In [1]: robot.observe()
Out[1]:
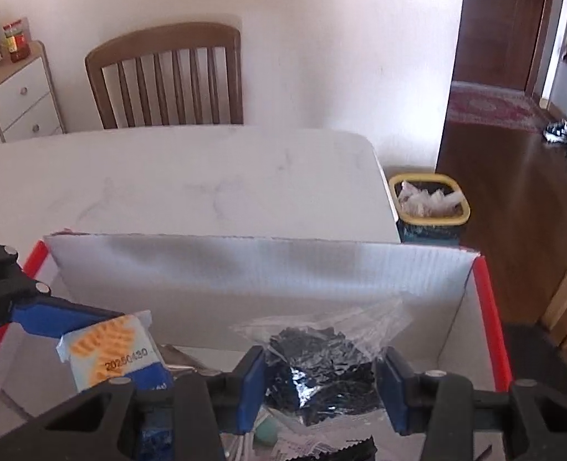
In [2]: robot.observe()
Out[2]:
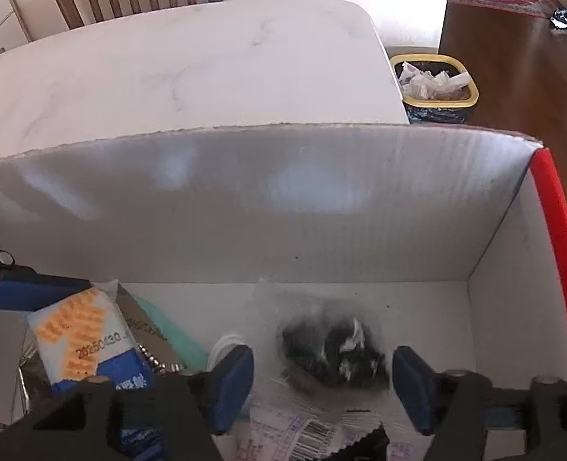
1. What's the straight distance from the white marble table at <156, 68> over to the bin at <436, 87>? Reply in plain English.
Just about 89.2 cm.
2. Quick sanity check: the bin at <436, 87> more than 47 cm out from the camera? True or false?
true
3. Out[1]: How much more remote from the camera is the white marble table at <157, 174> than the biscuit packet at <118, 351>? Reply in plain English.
Something like 33.1 cm.
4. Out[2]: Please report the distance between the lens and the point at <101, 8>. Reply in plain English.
93.9 cm from the camera.
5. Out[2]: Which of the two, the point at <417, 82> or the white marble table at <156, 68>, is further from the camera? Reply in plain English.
The point at <417, 82> is further away.
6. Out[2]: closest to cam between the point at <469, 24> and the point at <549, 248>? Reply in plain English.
Looks like the point at <549, 248>.
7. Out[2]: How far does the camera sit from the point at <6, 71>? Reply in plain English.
About 43.1 cm from the camera.
